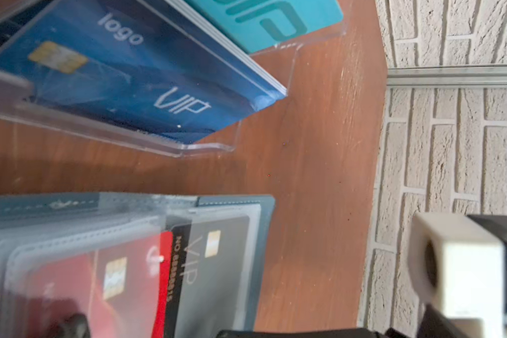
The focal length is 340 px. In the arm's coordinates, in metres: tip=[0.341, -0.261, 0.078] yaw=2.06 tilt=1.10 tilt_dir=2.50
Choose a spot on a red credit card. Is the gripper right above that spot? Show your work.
Red credit card: pixel (107, 284)
Where the gripper would land: (138, 290)
Gap right in the picture ≈ -0.013 m
Gap up in the picture ≈ 0.007 m
Picture right, in the arm's axes = (cos(yaw), sin(yaw)) = (cos(2.06), sin(2.06)) = (-0.470, 0.883)
Picture up, in the arm's axes = (-sin(yaw), cos(yaw)) = (-0.883, -0.470)
Move = gap right * picture right + gap up * picture up = -0.013 * (-0.470, 0.883) + 0.007 * (-0.883, -0.470) = (0.000, -0.015) m
Target = tip + move = (0.341, -0.261) + (0.000, -0.015) = (0.341, -0.276) m
Length of the move = sqrt(0.000^2 + (-0.015)^2) = 0.015 m
Lined up (within 0.02 m)? 0.015 < 0.02, so yes
